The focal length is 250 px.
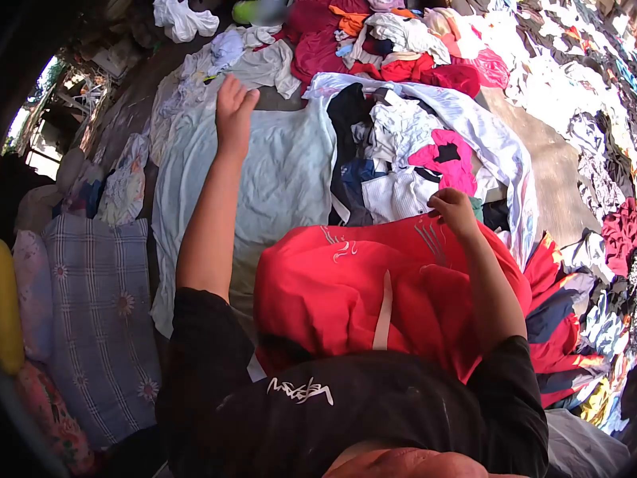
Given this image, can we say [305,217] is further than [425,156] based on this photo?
Yes

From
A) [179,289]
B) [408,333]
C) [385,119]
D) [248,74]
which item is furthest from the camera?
[248,74]

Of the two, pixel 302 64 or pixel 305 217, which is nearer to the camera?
pixel 305 217

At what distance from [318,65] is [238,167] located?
1.222 m

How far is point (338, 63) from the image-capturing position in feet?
3.767

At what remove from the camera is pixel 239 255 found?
1135 mm

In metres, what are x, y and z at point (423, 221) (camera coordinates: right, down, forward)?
(0.330, -0.052, 0.721)

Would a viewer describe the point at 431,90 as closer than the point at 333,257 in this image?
No

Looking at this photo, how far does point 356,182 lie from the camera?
964mm

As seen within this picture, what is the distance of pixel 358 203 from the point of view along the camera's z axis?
3.187 ft

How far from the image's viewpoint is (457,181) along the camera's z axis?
0.799 m

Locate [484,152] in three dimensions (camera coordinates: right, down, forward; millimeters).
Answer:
(653, -335, 755)

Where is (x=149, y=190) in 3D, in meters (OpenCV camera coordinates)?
(-1.247, -0.337, 1.455)

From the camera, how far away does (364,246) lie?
70.4 cm

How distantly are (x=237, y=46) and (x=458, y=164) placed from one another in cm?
181.4

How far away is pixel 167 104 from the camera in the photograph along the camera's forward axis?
1.581 metres

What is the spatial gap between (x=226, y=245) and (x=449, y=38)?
141.1 cm

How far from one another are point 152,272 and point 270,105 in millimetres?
1267

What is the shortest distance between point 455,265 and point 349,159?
66.9 cm

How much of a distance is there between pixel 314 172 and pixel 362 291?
0.599 metres

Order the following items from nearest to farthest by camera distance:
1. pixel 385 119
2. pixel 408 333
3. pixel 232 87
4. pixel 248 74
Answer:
1. pixel 232 87
2. pixel 408 333
3. pixel 385 119
4. pixel 248 74

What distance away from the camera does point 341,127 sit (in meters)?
1.004

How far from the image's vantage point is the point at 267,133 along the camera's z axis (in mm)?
1164
